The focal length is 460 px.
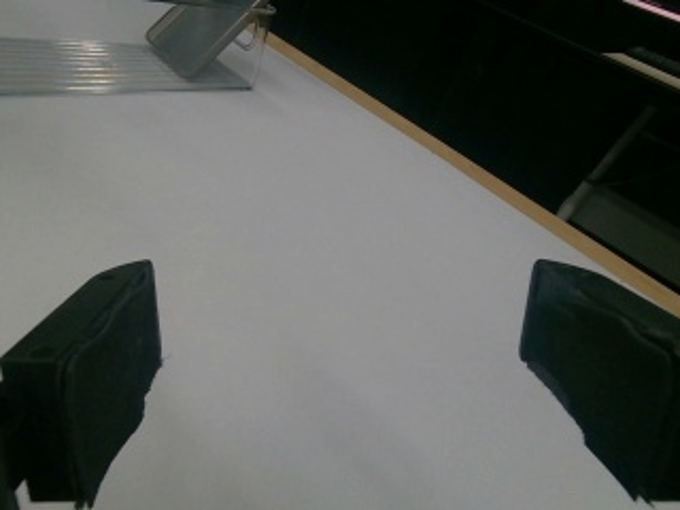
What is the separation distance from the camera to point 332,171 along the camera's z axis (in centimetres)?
36.7

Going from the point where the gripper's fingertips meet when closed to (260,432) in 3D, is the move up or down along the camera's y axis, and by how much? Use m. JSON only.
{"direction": "down", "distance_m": 0.061}

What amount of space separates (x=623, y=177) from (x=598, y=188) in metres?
0.080

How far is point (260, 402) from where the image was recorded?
0.616ft

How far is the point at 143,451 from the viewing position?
156 millimetres

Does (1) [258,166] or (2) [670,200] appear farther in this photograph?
(2) [670,200]

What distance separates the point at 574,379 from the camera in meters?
0.084

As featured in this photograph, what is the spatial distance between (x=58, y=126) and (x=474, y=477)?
0.308m

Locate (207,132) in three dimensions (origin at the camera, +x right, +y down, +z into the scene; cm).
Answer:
(-10.2, -9.3, 34.4)

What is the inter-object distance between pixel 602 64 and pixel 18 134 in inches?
42.61

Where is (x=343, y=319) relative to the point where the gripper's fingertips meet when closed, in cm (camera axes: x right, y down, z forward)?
(0.3, 2.5, 13.1)

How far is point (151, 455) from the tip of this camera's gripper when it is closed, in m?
0.099

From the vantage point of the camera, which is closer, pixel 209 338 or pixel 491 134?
pixel 209 338

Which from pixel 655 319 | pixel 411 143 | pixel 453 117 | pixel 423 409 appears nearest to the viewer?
pixel 655 319

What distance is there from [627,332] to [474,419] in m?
0.168

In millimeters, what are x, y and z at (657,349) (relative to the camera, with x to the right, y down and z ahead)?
(44, 13, 68)

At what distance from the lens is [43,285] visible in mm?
190

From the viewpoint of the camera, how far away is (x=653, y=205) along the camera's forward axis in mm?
1632

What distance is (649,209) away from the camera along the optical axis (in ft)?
5.283

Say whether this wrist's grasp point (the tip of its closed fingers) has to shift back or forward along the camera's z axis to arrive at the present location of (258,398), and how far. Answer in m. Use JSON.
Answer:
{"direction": "forward", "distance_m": 0.076}

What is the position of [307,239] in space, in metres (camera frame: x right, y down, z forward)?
(-0.021, -0.010, 0.286)

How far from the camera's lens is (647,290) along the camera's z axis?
0.443m

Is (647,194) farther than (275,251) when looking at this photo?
Yes

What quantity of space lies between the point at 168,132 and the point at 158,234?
4.59 inches

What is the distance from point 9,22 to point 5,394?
42.9cm

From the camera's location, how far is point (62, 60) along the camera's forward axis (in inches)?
13.42

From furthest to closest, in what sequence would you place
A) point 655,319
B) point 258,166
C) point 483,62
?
point 483,62
point 258,166
point 655,319
